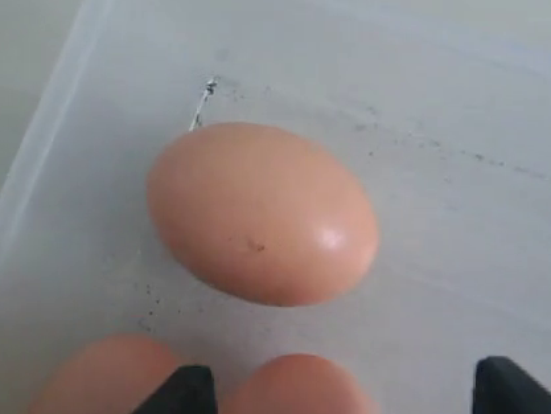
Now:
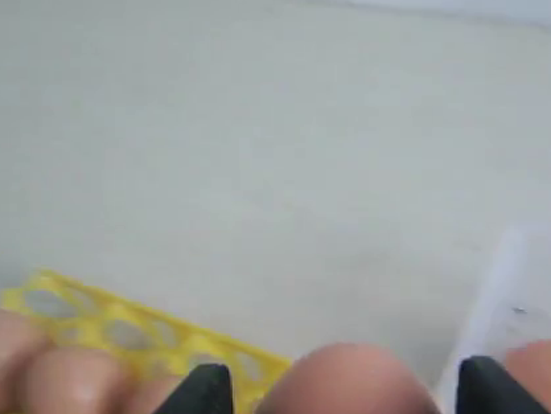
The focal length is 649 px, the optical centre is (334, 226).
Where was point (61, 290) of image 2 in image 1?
out of view
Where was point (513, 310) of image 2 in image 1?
[208, 102]
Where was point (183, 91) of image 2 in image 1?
out of view
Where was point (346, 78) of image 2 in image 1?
out of view
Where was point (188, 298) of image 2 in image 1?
out of view
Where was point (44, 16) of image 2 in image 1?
out of view
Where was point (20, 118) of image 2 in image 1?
out of view
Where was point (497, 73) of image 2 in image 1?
out of view
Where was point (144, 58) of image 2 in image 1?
out of view
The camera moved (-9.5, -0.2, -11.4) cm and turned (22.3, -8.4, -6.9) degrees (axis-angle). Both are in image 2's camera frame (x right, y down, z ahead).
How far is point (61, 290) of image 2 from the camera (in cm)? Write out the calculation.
Same point in image 1: out of view, so can't triangulate
Depth by eye: about 32.2 cm
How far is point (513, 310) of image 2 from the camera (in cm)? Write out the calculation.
Same point in image 1: (208, 102)
Lens distortion: small
Without the rotation = (208, 102) rotated by (-22.3, 8.4, 6.9) degrees = (306, 349)
Parallax in x = 306 - 513 = -207 px
Pixels from centre = 306 - 334 = -28 px
Depth = (focal length * move right - pixels from centre * move ahead) / parallax = (649 * (-9.5) - (-28) * (-11.4)) / (-207) = (-6165.5 - 319.2) / (-207) = -6484.7 / (-207) = 31.3 cm
